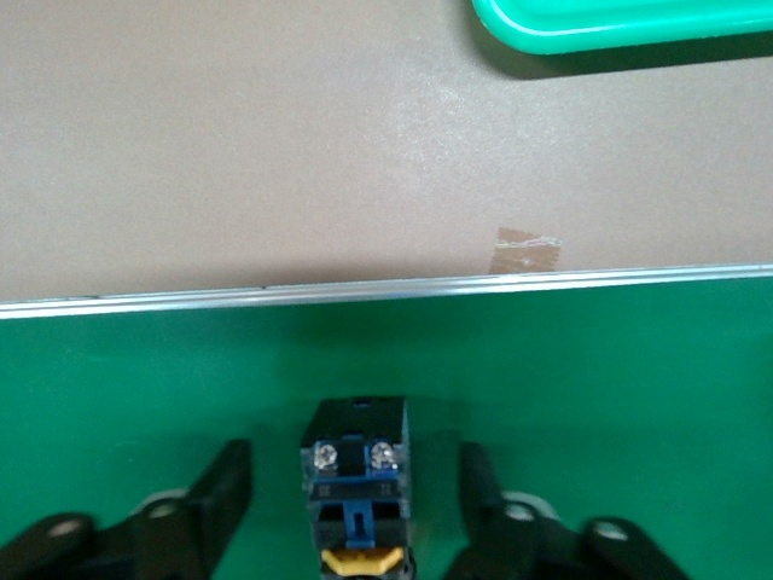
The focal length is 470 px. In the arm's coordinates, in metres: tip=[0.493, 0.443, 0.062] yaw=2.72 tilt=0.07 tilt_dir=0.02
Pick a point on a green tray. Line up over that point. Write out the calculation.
Green tray: pixel (540, 27)
Spot straight below the gripper: (358, 462)
Gap right in the image ≈ 0.068 m
Gap up in the image ≈ 0.158 m
Image right, in the arm's axes = (cos(yaw), sin(yaw)) = (cos(2.72), sin(2.72)) = (-0.912, 0.409)
Image up, in the arm's axes = (-sin(yaw), cos(yaw)) = (-0.409, -0.912)
Move = gap right × image right + gap up × image up = 0.068 × (-0.912, 0.409) + 0.158 × (-0.409, -0.912) = (-0.127, -0.116) m
New position = tip + move = (0.493, 0.443) + (-0.127, -0.116) = (0.366, 0.327) m
Distance to move = √((-0.127)² + (-0.116)²) = 0.172 m
Lined up to begin with (within 0.02 m)? 0.172 ≥ 0.02, so no
